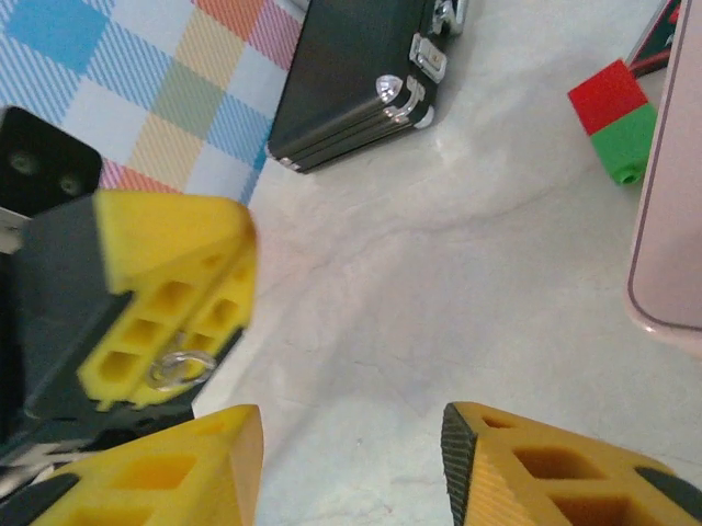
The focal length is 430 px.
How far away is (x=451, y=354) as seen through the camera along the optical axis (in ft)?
0.982

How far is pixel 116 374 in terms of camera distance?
115 mm

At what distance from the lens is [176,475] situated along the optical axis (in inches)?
2.76

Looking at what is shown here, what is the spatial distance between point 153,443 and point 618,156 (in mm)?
251

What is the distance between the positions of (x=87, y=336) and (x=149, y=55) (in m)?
0.639

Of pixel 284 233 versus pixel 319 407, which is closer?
pixel 319 407

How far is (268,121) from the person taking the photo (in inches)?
28.81

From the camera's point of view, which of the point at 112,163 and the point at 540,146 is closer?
the point at 540,146

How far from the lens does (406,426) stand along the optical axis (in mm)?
307

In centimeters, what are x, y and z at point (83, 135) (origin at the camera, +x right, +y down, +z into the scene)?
(-35.5, -17.5, 57.9)

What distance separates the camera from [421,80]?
36.9 cm

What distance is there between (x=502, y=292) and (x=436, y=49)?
0.741 ft

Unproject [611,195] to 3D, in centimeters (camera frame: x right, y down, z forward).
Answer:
(15.8, -4.1, 25.4)

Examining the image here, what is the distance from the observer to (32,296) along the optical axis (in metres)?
0.113

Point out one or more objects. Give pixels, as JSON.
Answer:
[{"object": "small silver ring", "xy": [180, 367]}]

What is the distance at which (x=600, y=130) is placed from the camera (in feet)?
0.781

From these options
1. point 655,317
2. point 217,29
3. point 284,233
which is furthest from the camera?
point 217,29

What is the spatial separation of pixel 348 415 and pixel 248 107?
0.546 m
